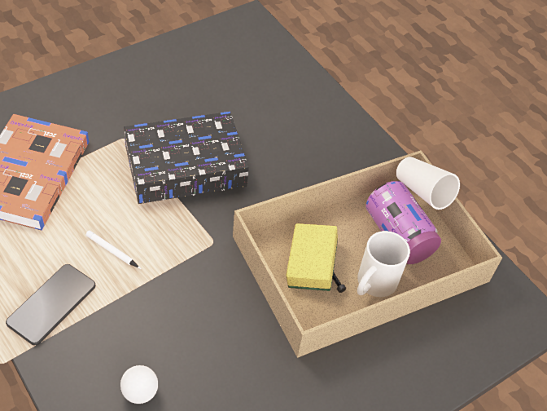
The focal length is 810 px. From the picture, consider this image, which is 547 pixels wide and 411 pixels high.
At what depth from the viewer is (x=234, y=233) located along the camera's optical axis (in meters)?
1.43

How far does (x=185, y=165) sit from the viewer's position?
57.54 inches

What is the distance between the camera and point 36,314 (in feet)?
4.29

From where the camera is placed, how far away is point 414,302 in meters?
1.35

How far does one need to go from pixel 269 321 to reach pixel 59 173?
47.4 centimetres

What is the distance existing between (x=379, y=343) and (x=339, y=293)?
112 millimetres

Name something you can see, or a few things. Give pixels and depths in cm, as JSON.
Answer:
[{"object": "ball", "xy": [139, 384], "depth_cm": 119.9}, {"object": "box", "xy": [185, 156], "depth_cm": 147.5}, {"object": "jar", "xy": [404, 219], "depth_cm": 139.7}, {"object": "cup", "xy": [426, 181], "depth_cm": 139.7}]

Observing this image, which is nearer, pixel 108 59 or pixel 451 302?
pixel 451 302

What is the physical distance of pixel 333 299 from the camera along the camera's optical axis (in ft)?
4.52

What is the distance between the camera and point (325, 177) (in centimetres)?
154.8

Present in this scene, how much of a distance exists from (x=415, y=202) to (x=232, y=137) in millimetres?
360

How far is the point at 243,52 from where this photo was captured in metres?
1.75

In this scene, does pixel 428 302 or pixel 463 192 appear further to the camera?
pixel 463 192

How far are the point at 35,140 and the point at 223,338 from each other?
0.53m

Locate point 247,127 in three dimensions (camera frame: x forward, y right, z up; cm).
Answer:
(161.1, -5.3, 15.5)

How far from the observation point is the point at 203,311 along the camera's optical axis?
1.35 meters

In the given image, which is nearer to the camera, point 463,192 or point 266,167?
point 266,167

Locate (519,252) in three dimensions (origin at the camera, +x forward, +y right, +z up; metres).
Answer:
(2.589, 0.784, -0.149)
